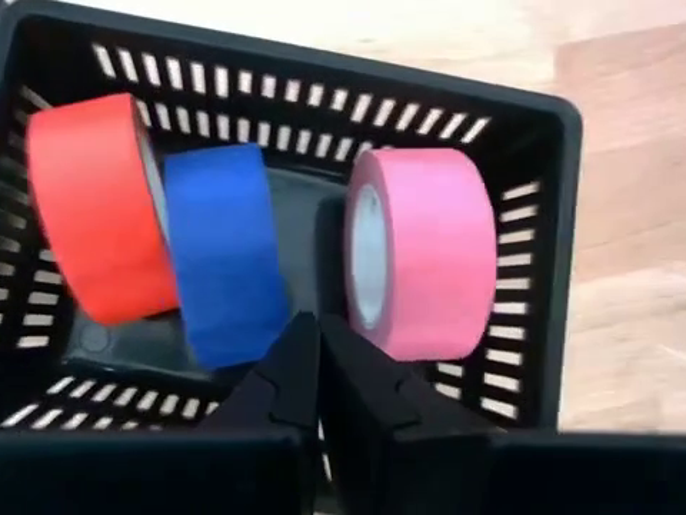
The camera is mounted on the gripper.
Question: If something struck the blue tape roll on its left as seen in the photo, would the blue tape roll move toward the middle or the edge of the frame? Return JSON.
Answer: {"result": "the middle"}

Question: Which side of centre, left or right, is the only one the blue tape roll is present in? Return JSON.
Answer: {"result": "left"}

